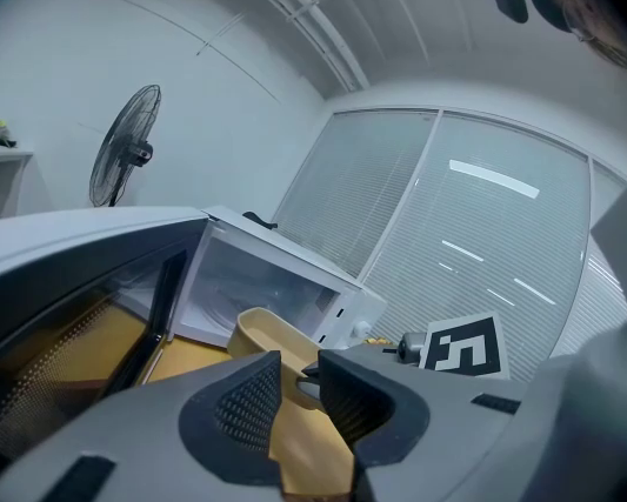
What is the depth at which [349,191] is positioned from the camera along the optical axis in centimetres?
129.3

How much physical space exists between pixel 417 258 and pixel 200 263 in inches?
38.63

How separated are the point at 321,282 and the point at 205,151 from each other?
5.069 ft

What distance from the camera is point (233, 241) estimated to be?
258mm

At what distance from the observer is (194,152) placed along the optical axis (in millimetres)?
1170

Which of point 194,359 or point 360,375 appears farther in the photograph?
point 194,359

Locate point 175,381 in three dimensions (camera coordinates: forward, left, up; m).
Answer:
(0.053, 0.060, -0.057)

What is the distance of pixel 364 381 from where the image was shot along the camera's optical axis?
60 millimetres

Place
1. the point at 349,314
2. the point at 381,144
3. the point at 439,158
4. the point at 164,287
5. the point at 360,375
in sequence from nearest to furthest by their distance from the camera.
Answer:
the point at 360,375 → the point at 164,287 → the point at 349,314 → the point at 439,158 → the point at 381,144

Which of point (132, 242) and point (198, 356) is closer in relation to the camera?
point (132, 242)

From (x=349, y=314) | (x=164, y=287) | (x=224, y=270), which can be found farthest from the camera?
(x=224, y=270)

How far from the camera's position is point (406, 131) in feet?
3.75

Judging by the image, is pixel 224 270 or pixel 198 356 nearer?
pixel 198 356

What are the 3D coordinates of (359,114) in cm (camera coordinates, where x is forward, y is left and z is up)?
(146.9, -45.2, 129.8)

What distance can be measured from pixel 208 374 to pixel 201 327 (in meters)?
0.28

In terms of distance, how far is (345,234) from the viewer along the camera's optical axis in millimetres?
1215

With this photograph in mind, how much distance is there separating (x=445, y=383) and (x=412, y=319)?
3.083 ft

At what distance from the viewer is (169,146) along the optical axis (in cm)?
103.0

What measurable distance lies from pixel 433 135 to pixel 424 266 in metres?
0.91

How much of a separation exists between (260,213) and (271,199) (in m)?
0.17

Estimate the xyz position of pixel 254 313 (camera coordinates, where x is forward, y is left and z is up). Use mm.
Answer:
(261, 93, -99)

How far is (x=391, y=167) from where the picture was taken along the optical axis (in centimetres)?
114.5

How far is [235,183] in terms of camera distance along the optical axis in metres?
1.45
